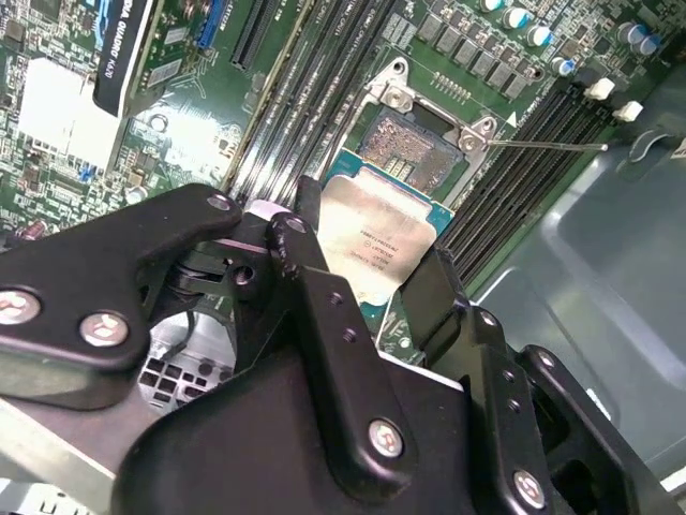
range delta the point at (229,162) minus the point at (352,256):
83 mm
depth of the point at (294,93):
212 mm
the point at (579,415) depth estimate:
97 mm
